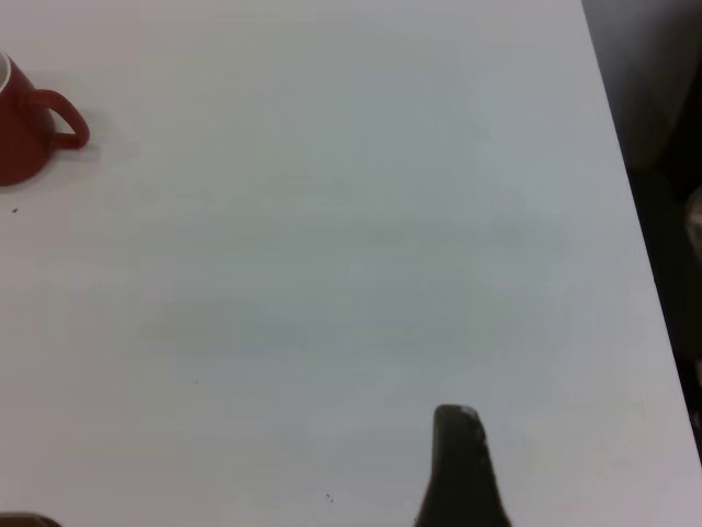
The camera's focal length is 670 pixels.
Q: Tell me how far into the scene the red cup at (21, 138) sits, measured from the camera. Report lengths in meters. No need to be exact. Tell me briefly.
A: Measured from the camera, the red cup at (21, 138) is 0.53 meters away.
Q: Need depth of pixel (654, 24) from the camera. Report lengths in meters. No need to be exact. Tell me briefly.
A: Pixel (654, 24) sits 0.90 meters from the camera.
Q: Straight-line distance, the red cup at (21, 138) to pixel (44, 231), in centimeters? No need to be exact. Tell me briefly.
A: The straight-line distance between the red cup at (21, 138) and pixel (44, 231) is 8 centimeters.
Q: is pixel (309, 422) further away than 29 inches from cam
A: no
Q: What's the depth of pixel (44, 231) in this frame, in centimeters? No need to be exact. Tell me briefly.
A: Looking through the camera, pixel (44, 231) is about 55 centimeters away.
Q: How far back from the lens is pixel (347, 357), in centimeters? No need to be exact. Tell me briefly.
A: From the viewpoint of this photo, pixel (347, 357) is 50 centimeters away.
